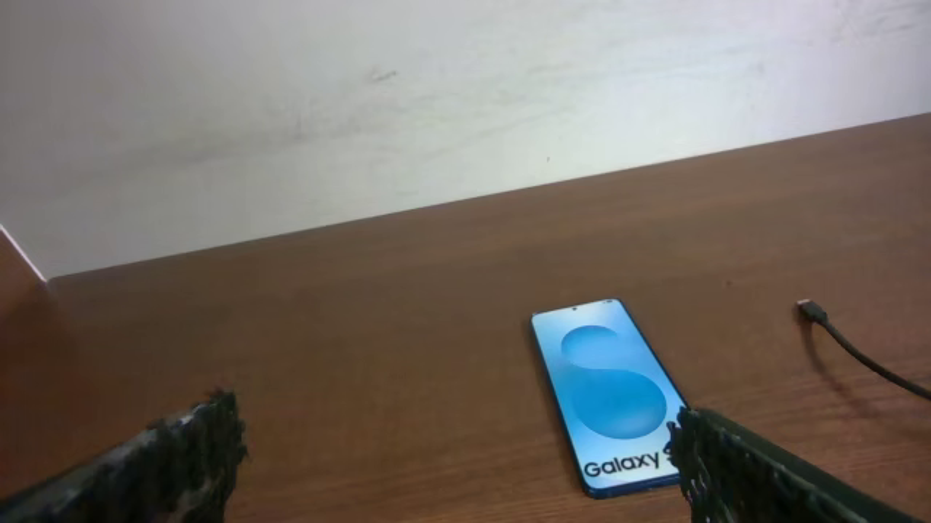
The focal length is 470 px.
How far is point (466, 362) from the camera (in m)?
0.36
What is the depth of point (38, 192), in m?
0.58
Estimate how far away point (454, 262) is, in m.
0.49
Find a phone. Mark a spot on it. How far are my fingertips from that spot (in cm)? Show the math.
Where the fingertips would meet: at (461, 429), depth ≈ 9.5 cm
Phone: at (618, 398), depth ≈ 29.7 cm
Ahead = object depth - fingertip depth = 29.7 - 9.5 = 20.2 cm
Right of the fingertips ≈ 9.7 cm
Down from the fingertips ≈ 5.2 cm
Straight-line distance = √(ahead² + right² + down²) = √(20.2² + 9.7² + 5.2²) = 23.0 cm
